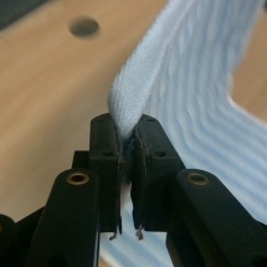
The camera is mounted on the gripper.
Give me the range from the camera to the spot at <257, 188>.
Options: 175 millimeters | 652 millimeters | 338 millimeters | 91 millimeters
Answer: 338 millimeters
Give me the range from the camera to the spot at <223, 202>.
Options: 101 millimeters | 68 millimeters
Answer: 68 millimeters
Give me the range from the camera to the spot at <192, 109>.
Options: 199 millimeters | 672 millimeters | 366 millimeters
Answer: 366 millimeters
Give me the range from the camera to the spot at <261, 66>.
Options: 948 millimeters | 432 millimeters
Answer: 432 millimeters
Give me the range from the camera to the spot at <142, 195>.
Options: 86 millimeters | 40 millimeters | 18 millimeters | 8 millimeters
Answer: 86 millimeters
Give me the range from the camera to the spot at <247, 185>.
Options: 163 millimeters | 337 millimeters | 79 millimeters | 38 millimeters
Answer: 337 millimeters
